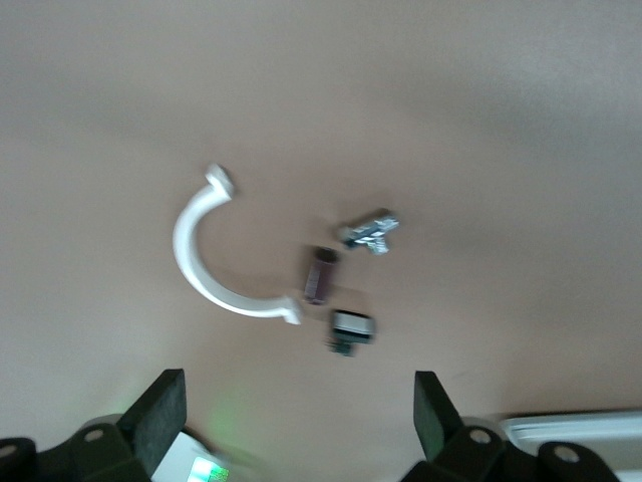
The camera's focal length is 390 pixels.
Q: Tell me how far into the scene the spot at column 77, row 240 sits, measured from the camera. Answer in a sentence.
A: From where the picture was taken, the spot at column 77, row 240 is about 44.4 centimetres away.
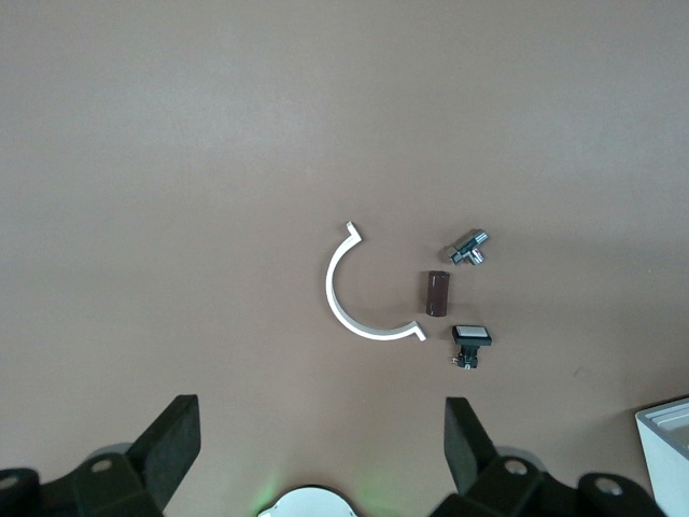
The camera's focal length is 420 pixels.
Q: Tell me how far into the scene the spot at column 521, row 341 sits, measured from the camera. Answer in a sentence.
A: From where the picture was taken, the spot at column 521, row 341 is about 62.3 centimetres away.
